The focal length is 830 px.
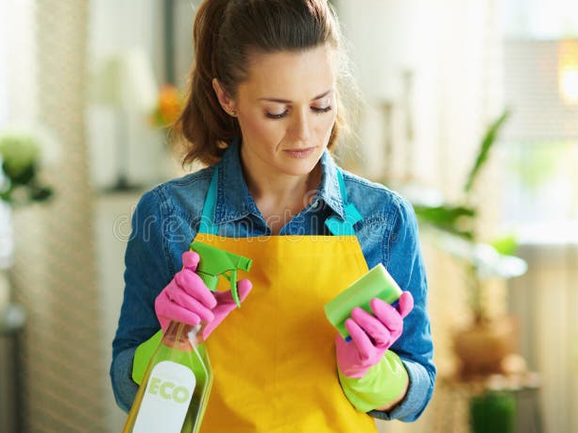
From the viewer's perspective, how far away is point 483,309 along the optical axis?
9.55 feet

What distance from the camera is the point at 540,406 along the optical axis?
338 centimetres

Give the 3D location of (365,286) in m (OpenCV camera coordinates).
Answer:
(0.09, 0.09, 1.03)

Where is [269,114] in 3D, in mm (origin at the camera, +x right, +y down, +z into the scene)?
(-25, -134, 1092)

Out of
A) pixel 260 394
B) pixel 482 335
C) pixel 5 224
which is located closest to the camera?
pixel 260 394

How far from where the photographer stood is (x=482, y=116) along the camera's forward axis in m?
3.16

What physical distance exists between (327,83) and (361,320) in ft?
1.02

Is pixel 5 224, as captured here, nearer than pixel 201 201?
No

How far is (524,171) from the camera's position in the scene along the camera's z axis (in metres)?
3.43

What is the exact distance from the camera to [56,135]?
3152mm

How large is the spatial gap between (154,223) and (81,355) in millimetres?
2184

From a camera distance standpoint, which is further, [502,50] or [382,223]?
[502,50]

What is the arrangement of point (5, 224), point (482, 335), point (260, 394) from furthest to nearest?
1. point (5, 224)
2. point (482, 335)
3. point (260, 394)

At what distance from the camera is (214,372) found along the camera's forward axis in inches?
43.2

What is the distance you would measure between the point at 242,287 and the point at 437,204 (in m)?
1.99

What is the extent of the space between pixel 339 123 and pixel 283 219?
0.18 m

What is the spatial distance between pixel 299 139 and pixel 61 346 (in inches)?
92.6

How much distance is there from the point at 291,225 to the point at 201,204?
5.1 inches

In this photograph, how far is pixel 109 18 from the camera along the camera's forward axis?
3.25m

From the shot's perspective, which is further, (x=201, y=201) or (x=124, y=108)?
(x=124, y=108)

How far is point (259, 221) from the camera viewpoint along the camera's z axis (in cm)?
117

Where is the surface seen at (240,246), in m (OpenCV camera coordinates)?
(-0.07, 0.04, 1.14)

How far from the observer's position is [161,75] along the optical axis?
330cm
